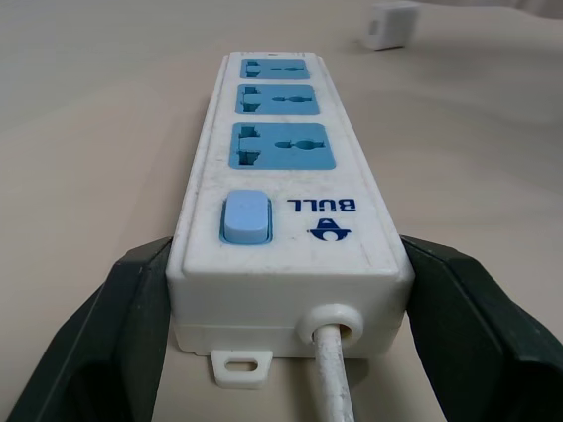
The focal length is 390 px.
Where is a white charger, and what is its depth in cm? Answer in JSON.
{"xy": [393, 26], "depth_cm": 35.1}
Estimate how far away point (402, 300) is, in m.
0.090
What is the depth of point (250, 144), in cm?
13.4
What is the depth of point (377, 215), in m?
0.102
